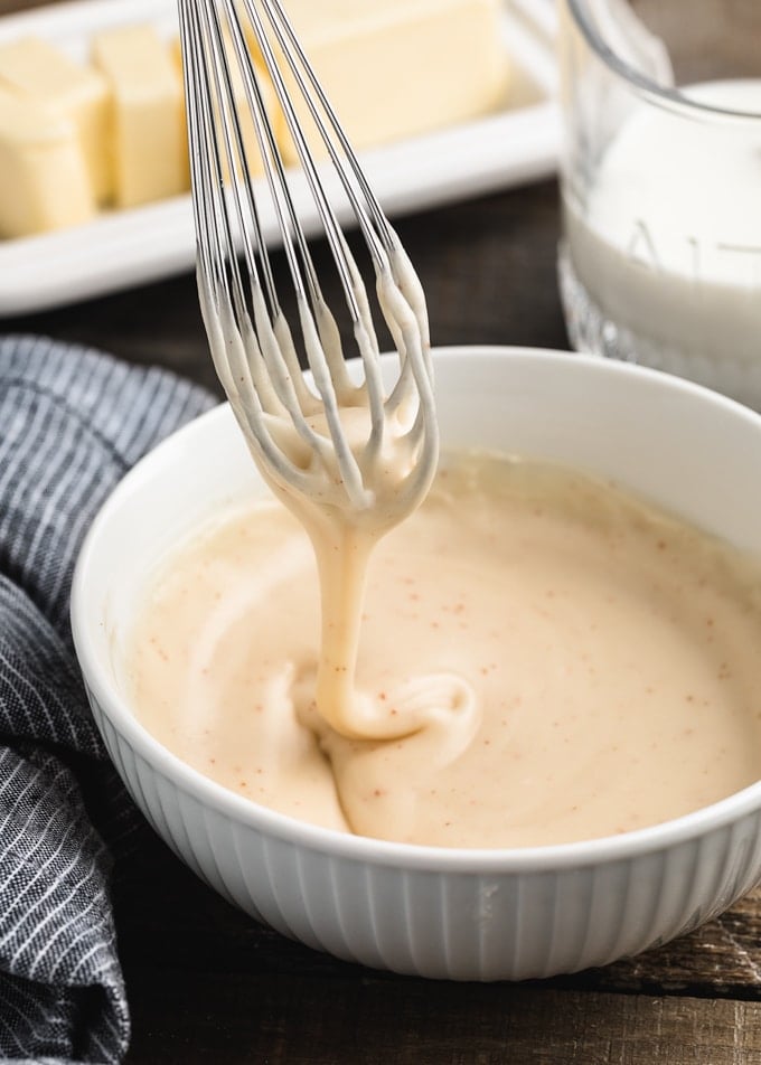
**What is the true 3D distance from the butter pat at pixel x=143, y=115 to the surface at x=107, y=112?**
About 0.011 metres

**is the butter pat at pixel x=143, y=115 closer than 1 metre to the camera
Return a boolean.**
True

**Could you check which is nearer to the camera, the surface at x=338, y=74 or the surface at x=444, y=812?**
The surface at x=444, y=812

